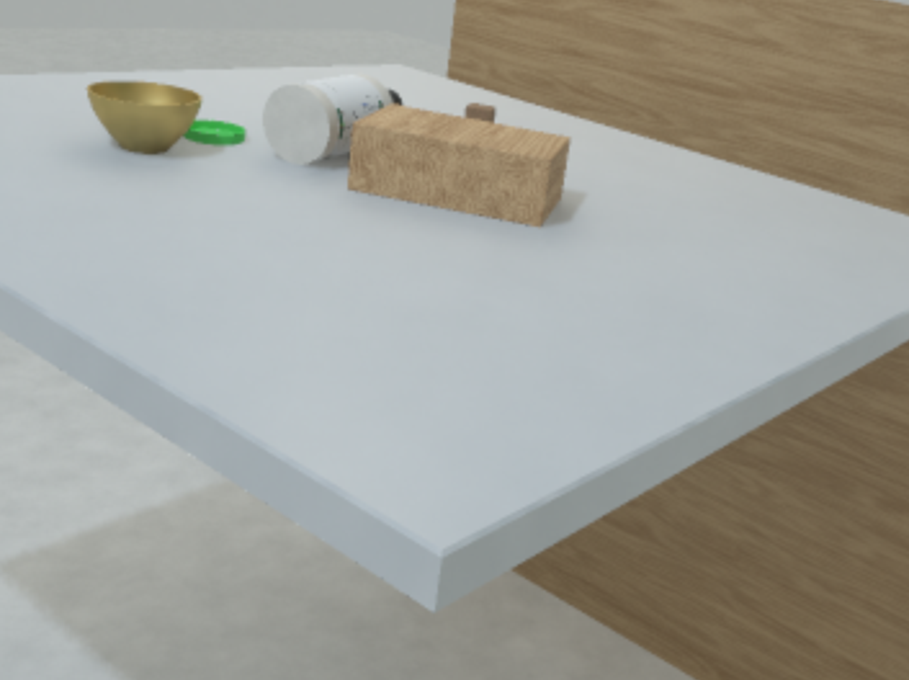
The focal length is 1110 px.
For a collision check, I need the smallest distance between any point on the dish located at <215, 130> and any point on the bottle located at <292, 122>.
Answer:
3.6 centimeters
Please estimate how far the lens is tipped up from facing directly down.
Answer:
68°
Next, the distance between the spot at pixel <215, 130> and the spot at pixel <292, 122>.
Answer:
10.8 centimeters
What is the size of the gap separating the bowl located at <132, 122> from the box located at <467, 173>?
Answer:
13.1 centimeters
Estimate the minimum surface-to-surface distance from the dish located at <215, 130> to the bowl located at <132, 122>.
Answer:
2.1 centimeters
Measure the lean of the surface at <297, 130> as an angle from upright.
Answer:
0°
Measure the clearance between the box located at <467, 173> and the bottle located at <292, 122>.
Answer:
1.8 centimeters
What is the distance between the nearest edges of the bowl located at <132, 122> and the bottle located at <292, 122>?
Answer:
5.0 centimeters
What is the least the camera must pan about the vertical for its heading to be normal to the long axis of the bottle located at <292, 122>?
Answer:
63°
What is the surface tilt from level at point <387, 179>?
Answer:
90°
